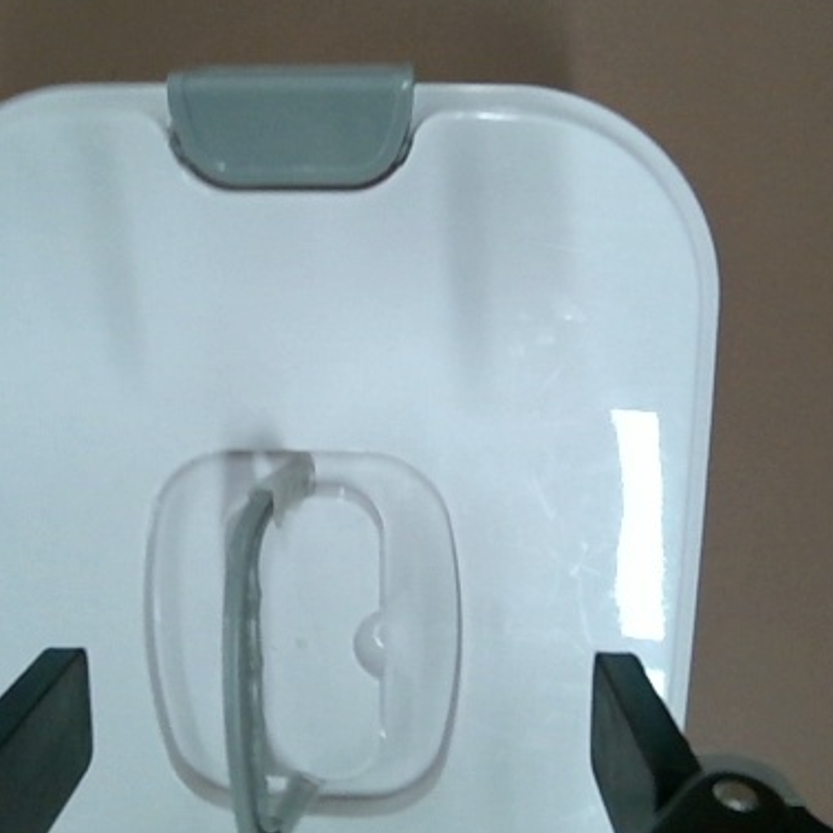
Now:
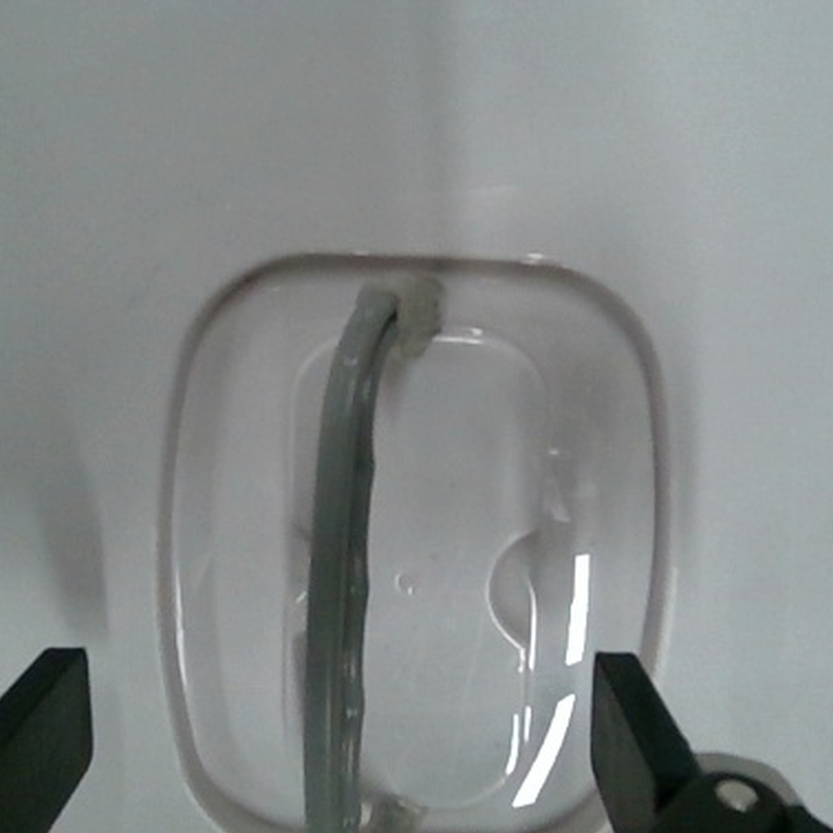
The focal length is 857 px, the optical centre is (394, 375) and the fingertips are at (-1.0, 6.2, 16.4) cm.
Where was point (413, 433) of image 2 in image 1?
[297, 553]
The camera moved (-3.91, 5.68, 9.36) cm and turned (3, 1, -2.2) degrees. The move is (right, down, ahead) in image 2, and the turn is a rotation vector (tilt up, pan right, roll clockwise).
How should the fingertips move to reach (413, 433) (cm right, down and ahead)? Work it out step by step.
Match in image 1: (297, 553)
Lens distortion: small
Corrected for the turn = (297, 553) rotated by (-3, -1, 2.2) degrees = (273, 597)
Parallax in y = 597 - 433 = 164 px
Pixels from centre = 597 - 375 = 222 px
Depth = (focal length * move down - pixels from centre * move ahead) / parallax = (857 * 5.68 - 222 * 9.36) / 164 = (4867.76 - 2077.92) / 164 = 2789.84 / 164 = 17.0 cm
Right of the camera = (x - centre x) * depth / focal length = (413 - 394) * 17.0 / 857 = 0.4 cm
Down from the camera = (y - centre y) * depth / focal length = (433 - 375) * 17.0 / 857 = 1.2 cm
From the fingertips = (right, down, depth) - fingertips = (0.4, 1.2, 17.0) - (-1.0, 6.2, 16.4) = (1.4, -5.0, 0.6) cm
Would closing now pinch that exact spot? no
